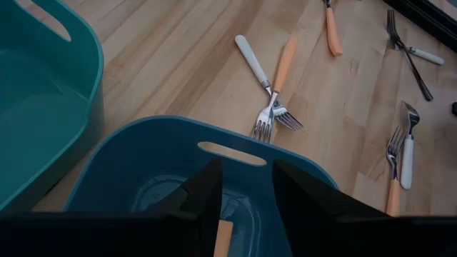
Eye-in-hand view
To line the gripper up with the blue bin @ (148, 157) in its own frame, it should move 8.3 centimeters left and 3.7 centimeters down.
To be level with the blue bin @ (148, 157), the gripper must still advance 8.7 centimeters.
